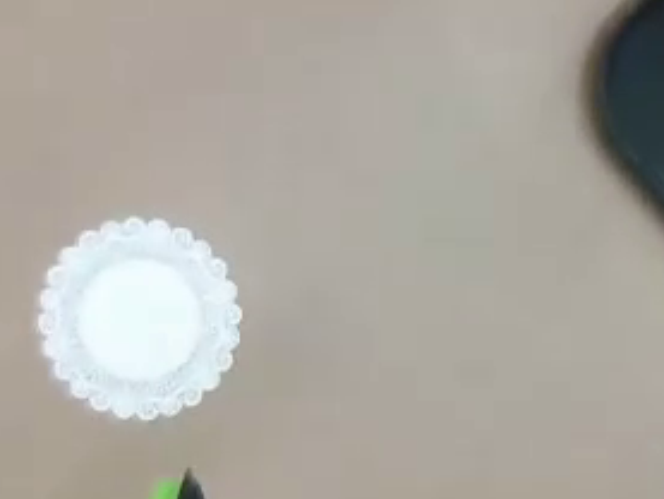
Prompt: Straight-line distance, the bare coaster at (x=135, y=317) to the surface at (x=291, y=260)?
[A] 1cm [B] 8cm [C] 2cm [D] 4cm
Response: B

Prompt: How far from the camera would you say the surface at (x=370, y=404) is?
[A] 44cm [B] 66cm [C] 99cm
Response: A

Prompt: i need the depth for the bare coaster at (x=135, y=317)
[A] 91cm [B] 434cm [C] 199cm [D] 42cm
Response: D

